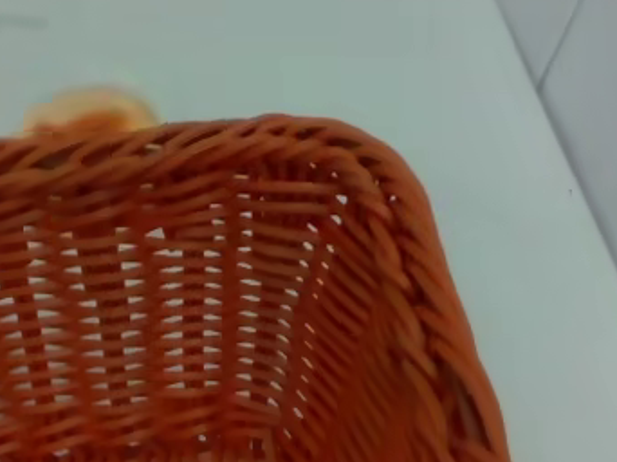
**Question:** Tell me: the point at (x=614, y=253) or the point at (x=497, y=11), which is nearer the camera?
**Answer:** The point at (x=614, y=253)

